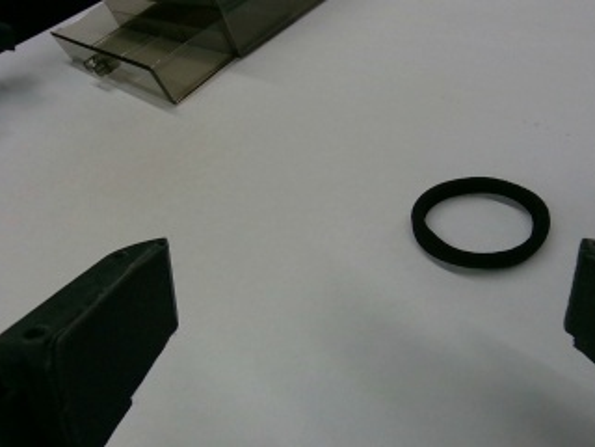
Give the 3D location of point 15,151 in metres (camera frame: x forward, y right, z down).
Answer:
(0.334, -0.219, -0.056)

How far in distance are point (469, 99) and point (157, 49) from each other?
0.997ft

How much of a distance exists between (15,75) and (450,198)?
515mm

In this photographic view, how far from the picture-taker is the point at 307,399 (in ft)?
0.428

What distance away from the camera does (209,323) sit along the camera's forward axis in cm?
16.3

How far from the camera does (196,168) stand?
0.239 m

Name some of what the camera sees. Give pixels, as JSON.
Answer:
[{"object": "ring", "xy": [480, 222]}]

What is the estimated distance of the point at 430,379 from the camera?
0.122 meters

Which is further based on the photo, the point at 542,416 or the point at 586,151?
the point at 586,151

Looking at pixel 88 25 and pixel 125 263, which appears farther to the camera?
pixel 88 25

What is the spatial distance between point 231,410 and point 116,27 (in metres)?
0.459

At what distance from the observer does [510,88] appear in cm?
20.1

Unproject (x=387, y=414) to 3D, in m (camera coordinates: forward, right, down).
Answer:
(0.119, 0.027, 0.057)

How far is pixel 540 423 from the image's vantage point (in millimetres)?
105

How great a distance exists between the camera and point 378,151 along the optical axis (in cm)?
20.0

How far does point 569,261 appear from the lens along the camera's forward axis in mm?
132

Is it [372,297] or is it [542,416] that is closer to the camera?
[542,416]
